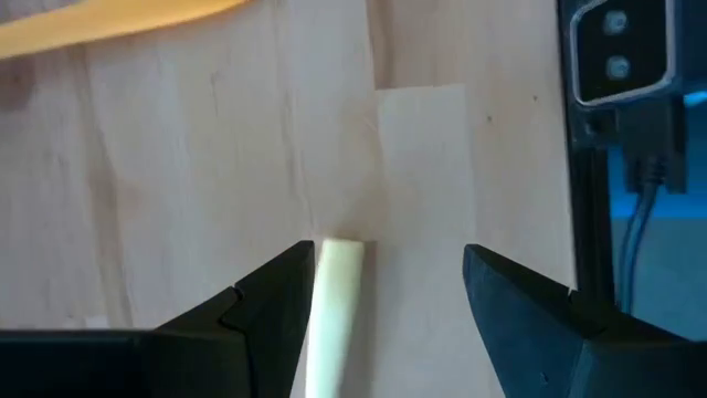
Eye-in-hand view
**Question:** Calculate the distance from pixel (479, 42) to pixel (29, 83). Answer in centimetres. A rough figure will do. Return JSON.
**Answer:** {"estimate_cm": 20}

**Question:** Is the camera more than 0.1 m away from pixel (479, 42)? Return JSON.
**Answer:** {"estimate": true}

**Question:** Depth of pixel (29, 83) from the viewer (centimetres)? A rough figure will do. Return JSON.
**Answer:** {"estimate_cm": 15}

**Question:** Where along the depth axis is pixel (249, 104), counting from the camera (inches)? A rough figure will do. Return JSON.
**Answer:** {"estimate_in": 6}

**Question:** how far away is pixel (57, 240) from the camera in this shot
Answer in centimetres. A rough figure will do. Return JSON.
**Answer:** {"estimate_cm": 16}

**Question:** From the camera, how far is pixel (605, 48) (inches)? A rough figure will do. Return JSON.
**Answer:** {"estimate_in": 6}

